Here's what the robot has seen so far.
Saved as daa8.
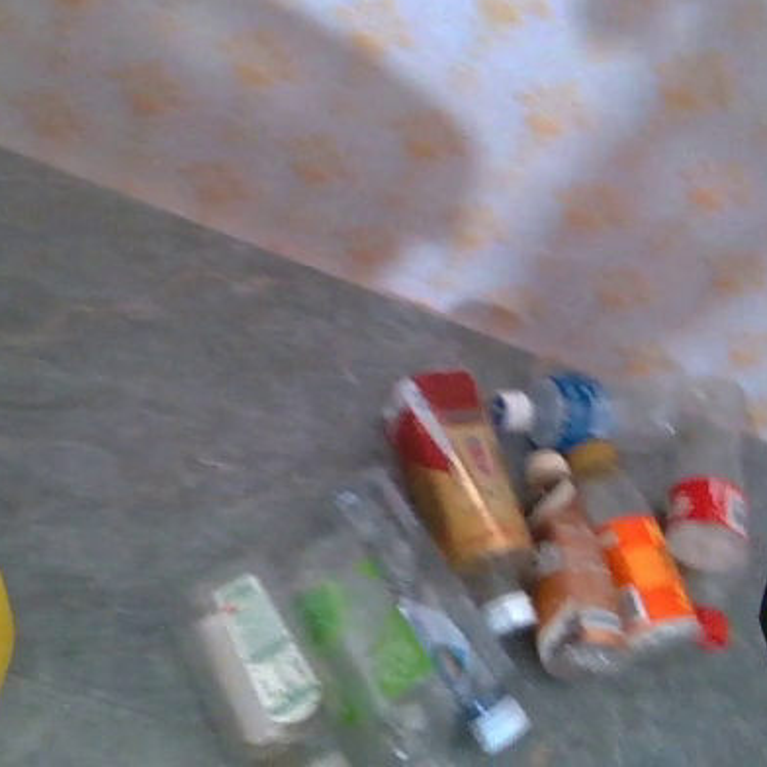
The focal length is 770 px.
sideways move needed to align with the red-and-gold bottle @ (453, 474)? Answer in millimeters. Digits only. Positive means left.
-47
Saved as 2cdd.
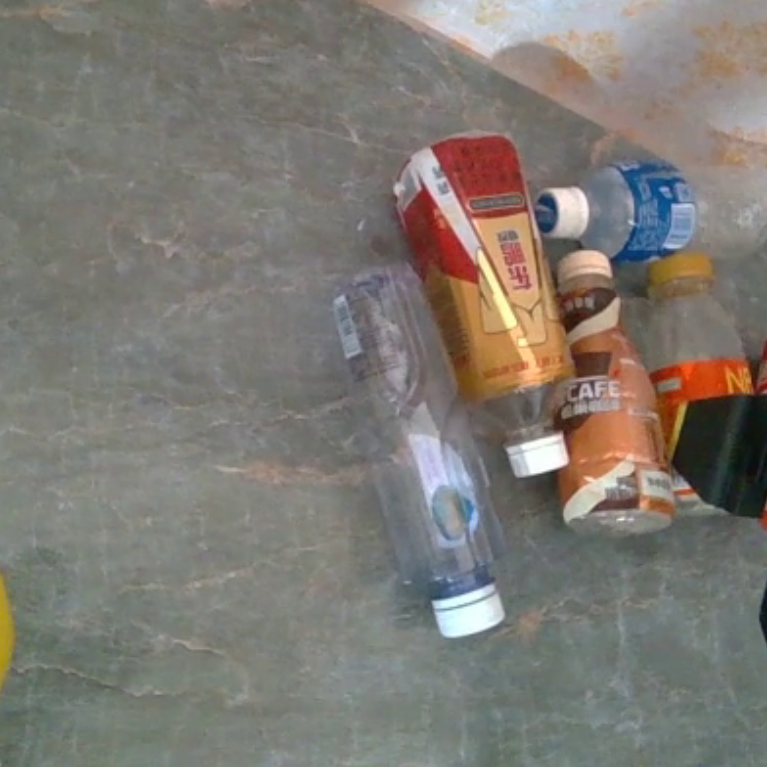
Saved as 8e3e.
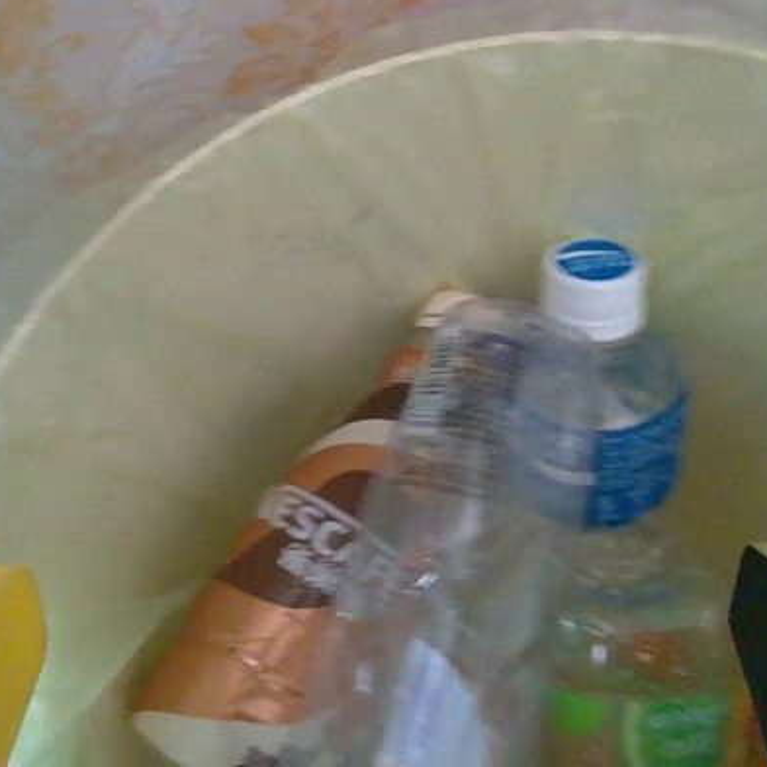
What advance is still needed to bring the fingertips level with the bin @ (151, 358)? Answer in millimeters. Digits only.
95
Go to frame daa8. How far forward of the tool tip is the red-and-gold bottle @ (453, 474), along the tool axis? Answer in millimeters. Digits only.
352
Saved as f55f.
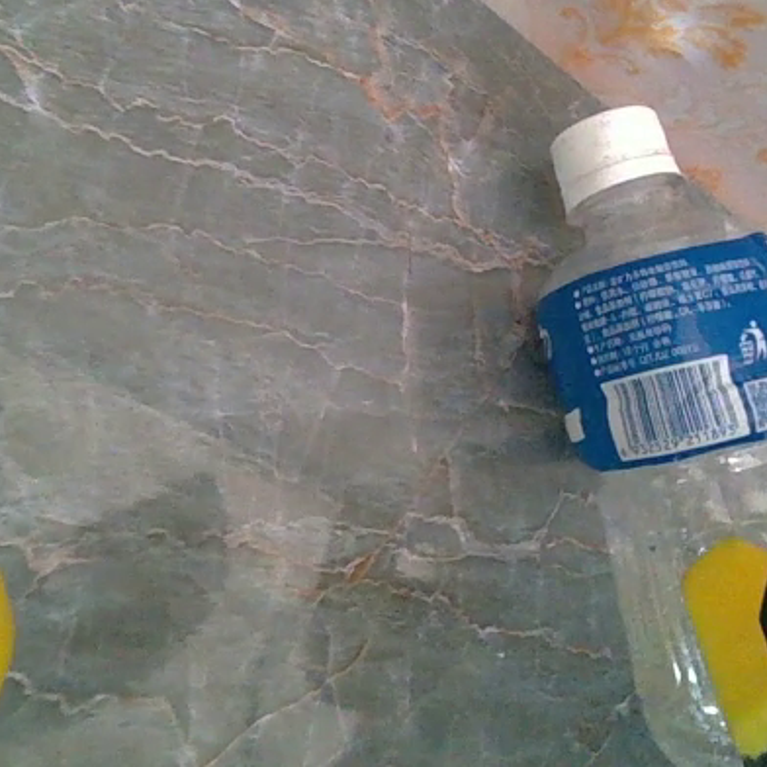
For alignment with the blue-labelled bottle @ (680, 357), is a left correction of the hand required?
no
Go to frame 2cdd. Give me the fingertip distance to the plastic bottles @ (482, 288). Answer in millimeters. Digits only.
308
